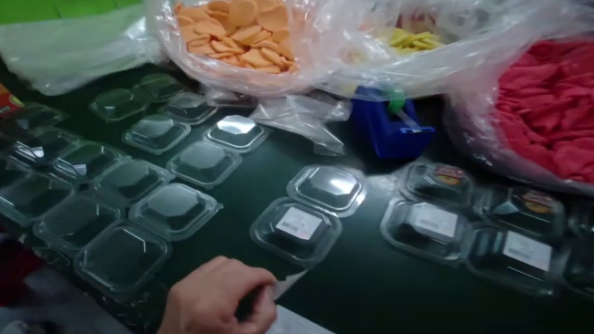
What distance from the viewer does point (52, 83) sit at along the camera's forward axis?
0.45m

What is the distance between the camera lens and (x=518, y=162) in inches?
16.59

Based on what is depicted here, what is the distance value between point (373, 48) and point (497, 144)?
0.23m

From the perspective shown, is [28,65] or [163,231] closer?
[163,231]

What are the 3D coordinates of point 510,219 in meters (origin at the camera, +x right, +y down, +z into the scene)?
(0.242, 0.082, 0.396)

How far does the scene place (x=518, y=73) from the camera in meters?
0.48

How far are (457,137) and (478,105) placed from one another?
0.07 metres

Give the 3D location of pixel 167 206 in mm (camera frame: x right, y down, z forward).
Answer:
(-143, 59, 293)

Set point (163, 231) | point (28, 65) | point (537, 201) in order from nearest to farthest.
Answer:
1. point (163, 231)
2. point (537, 201)
3. point (28, 65)

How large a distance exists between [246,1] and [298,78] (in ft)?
0.82

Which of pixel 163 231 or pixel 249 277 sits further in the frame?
pixel 163 231

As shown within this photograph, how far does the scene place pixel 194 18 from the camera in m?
0.51

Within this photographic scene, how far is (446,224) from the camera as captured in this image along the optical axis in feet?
1.14

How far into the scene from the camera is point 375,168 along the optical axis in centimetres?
46.2

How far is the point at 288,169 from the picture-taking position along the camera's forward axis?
0.45 m

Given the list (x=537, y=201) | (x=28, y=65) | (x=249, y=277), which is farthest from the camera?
(x=28, y=65)

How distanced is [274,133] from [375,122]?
0.471 ft

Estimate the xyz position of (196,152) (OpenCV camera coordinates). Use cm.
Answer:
(-13.8, -2.7, 37.4)

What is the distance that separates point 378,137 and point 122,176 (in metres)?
0.36

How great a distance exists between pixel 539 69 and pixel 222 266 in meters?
0.54

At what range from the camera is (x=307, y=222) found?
31.9 centimetres

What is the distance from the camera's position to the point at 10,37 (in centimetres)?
50.0
